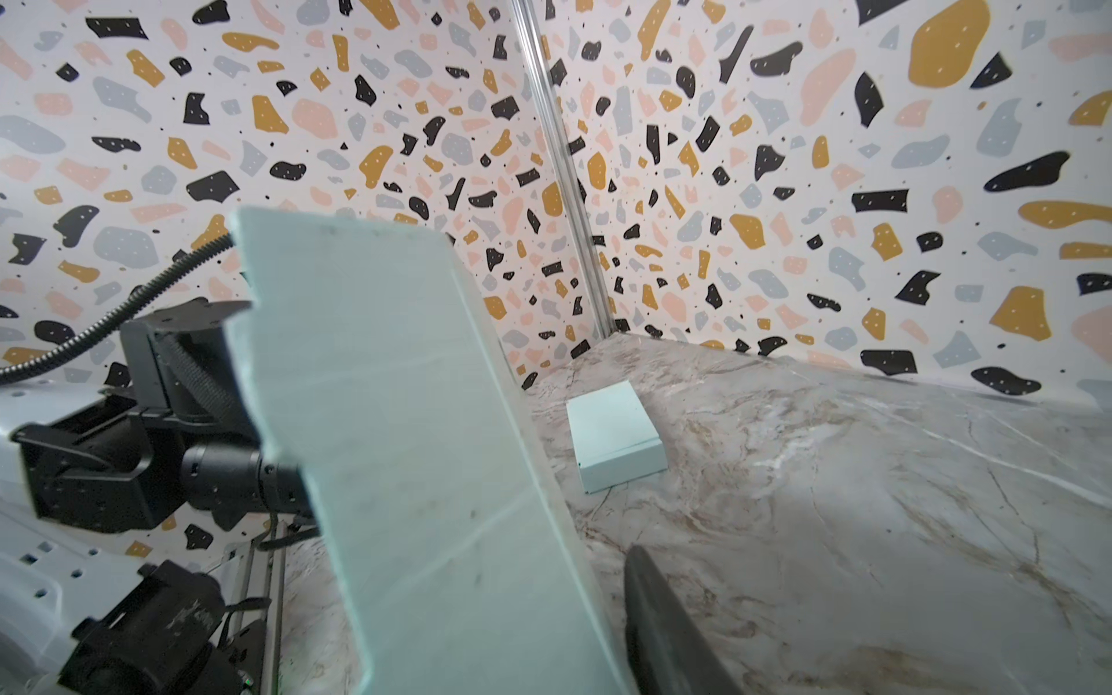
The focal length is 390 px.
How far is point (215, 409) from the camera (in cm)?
21.7
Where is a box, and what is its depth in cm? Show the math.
Position in the image: (615, 440)
Endpoints: (574, 447), (652, 423)
Apparent span = sqrt((652 - 574)**2 + (447 - 423)**2) = 82 px
Physical span ~ 10.1 cm
Distance = focal length * physical span / apparent span = 390 * 10.1 / 82 = 48.0 cm
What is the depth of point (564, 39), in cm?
72.4
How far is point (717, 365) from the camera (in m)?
0.637
